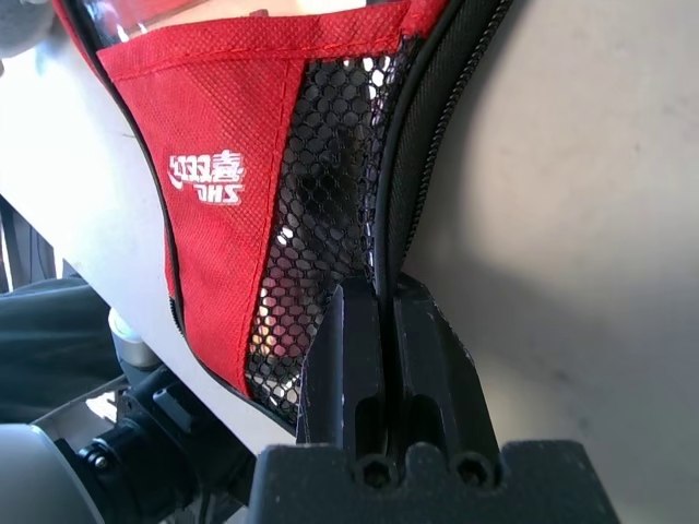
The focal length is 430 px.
> Depth check: is the white logo at (209, 180) in front of the point at (413, 384) from the camera's point of view? True or false?
false
> the depth at the point at (466, 80), in cm?
10.2 centimetres
> Is the gap between the camera and the point at (273, 46) smaller than 26 centimetres? True or false?
true
> Which of these is closer to the viewer: the point at (25, 436) or the point at (459, 323)?
the point at (459, 323)
> camera to the point at (403, 137) distance pls
Use cm.
10.1 centimetres
> If you measured straight from the point at (459, 323) to the white logo at (209, 180) with a ruler, what would you get, in cm?
9.0 centimetres
> How far from the point at (25, 436) is the point at (413, 384), in cm?
34.0 centimetres
> How far from the point at (394, 198) is the point at (466, 80), in cm?
3.3 centimetres
